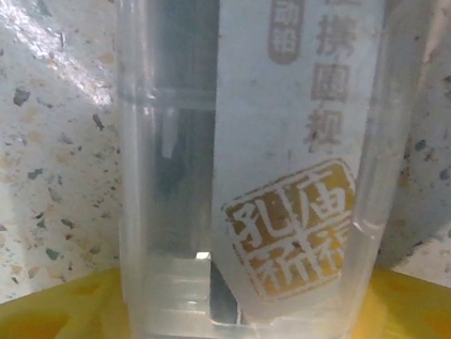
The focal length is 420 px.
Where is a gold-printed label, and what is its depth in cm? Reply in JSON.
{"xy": [289, 227], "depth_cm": 7.4}
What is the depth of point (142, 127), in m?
0.07
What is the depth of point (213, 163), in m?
0.07
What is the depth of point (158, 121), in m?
0.07
